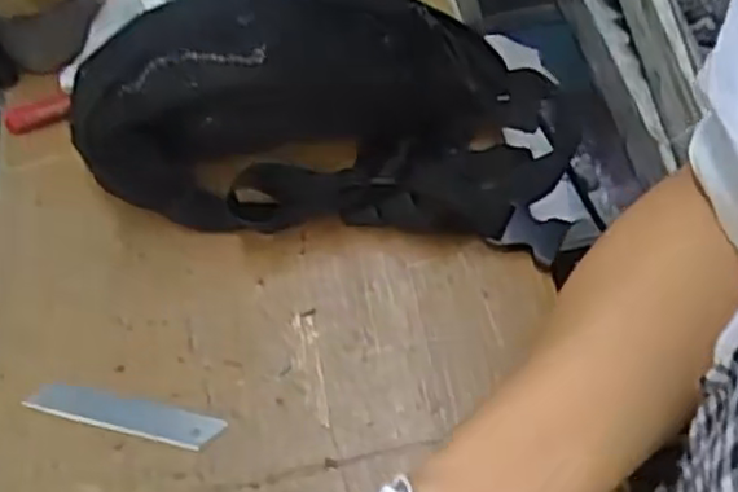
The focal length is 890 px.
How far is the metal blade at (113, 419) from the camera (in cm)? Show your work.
Edges: (36, 393), (217, 436)
True size ≈ 9.6 cm
Size in pixels = √((217 - 36)² + (436 - 393)²) = 186 px
Distance from the camera = focal length × true size / size in pixels = 890 × 9.6 / 186 = 45.9 cm
